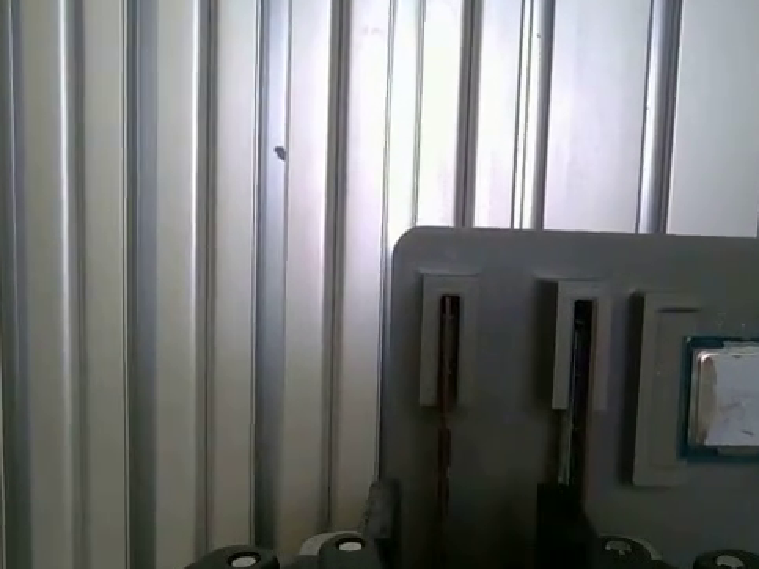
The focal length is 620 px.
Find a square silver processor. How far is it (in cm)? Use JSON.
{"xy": [744, 382], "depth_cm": 17.9}
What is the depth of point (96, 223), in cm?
19.0
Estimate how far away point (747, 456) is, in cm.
19.2
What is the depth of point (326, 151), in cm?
19.0
